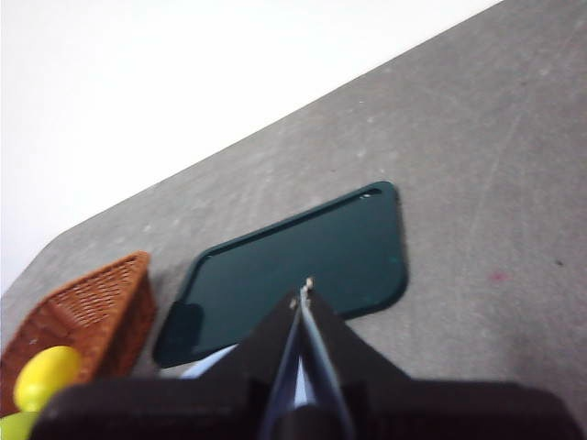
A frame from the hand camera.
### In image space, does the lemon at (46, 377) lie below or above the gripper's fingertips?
below

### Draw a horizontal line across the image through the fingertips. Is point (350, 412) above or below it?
below

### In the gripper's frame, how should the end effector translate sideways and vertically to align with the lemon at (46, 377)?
234 mm left, then 201 mm down

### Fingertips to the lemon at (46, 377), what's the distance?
about 366 mm

